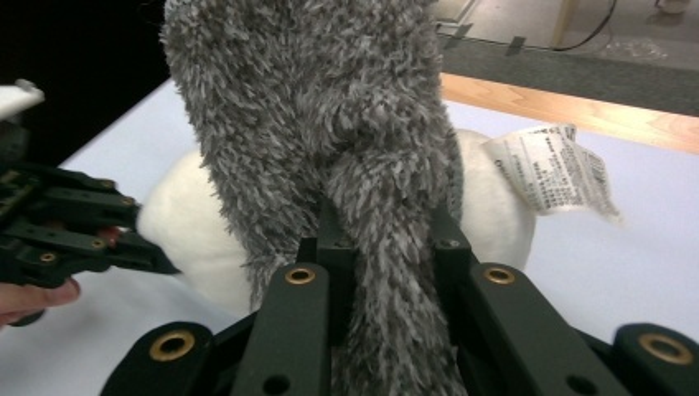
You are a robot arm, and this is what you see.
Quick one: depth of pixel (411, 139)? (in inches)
3.2

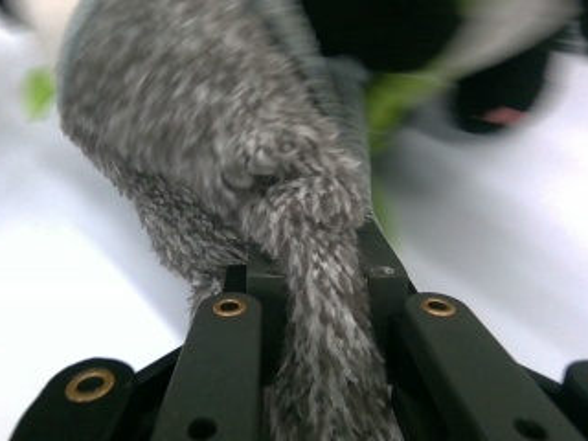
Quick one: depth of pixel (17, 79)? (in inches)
10.5

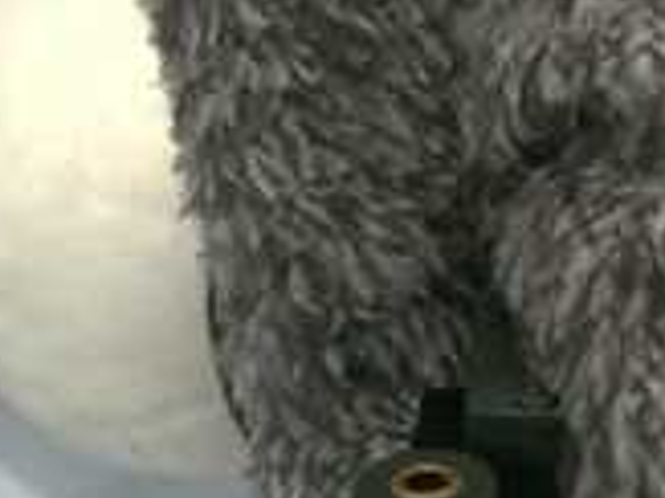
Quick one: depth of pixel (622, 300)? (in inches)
3.0

